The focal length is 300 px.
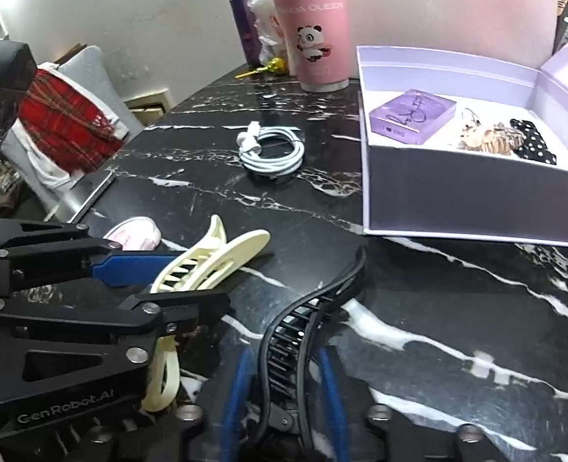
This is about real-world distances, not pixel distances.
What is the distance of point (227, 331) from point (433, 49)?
357 mm

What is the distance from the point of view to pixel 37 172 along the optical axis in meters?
0.62

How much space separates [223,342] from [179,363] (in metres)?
0.03

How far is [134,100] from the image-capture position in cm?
95.7

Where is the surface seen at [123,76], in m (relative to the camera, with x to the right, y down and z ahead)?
(-0.581, -0.591, 0.905)

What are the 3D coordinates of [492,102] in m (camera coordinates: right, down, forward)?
(0.237, -0.158, 0.268)

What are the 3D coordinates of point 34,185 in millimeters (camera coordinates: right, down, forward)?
(-687, -156, 631)

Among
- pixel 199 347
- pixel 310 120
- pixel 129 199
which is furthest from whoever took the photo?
pixel 310 120

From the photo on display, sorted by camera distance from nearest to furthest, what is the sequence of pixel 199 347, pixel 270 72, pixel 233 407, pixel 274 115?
pixel 233 407 < pixel 199 347 < pixel 274 115 < pixel 270 72

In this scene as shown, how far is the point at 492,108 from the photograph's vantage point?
25.8cm

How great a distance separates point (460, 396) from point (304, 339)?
7.4 centimetres

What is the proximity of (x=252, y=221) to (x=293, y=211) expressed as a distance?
27mm

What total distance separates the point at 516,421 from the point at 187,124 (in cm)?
39.9

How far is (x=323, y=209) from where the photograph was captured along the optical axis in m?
0.19

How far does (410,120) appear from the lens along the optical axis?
218 millimetres

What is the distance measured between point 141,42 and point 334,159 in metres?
0.91

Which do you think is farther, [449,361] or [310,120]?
[310,120]

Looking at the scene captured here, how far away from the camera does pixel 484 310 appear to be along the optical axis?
0.12m

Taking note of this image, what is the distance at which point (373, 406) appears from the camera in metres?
0.07

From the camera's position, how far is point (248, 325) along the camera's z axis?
14.4cm

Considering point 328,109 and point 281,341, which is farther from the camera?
point 328,109

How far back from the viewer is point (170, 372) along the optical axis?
0.11 metres

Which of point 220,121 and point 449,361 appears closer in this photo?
point 449,361
